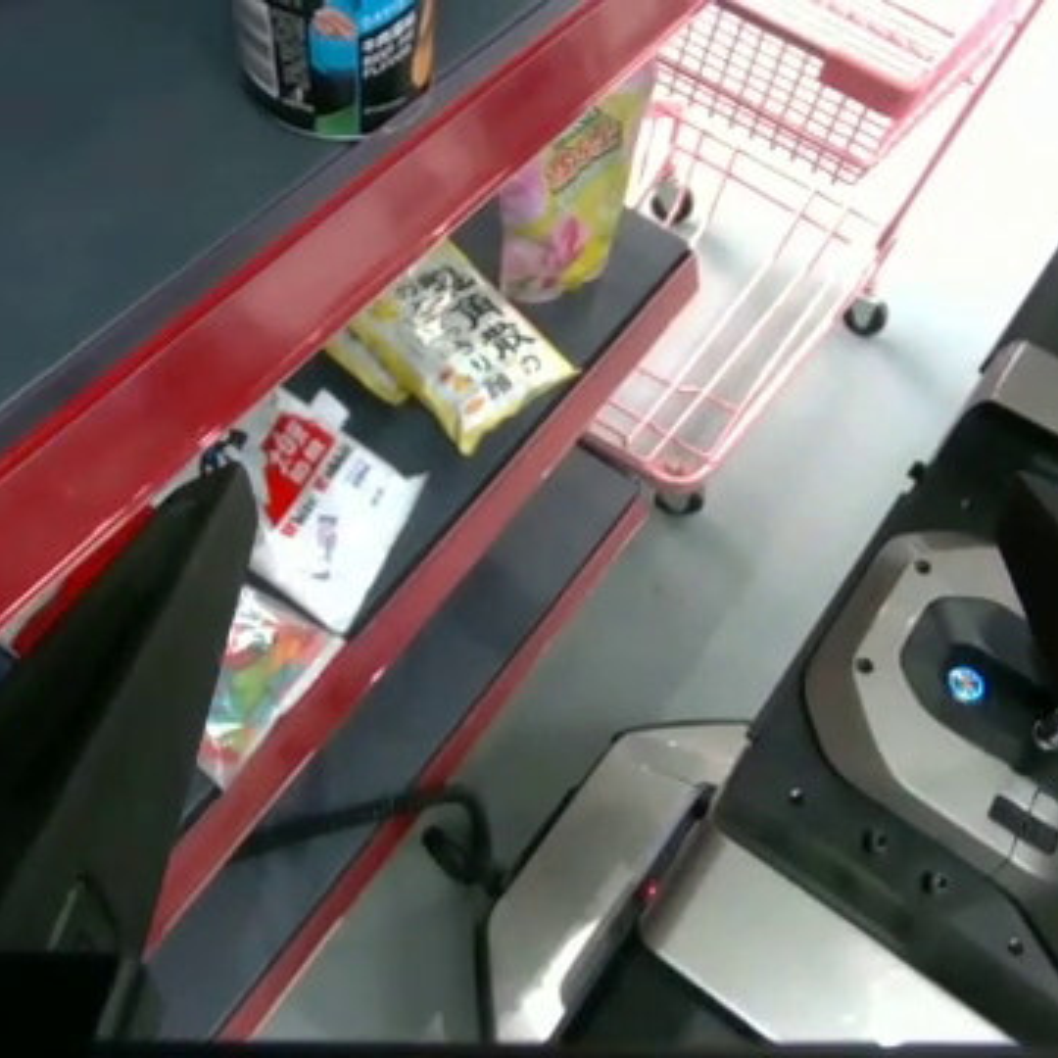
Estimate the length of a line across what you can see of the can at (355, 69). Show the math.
True size: about 6.2 cm
Endpoints: (245, 69), (430, 69)
Apparent size = 430 - 245 = 185 px
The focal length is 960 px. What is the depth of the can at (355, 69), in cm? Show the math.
Depth = focal length * true size / apparent size = 960 * 6.2 / 185 = 32.2 cm
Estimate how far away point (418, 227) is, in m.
0.36
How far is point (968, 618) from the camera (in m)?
0.41
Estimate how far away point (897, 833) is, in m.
0.37
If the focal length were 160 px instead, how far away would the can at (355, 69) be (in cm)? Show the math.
Depth = focal length * true size / apparent size = 160 * 6.2 / 185 = 5.4 cm
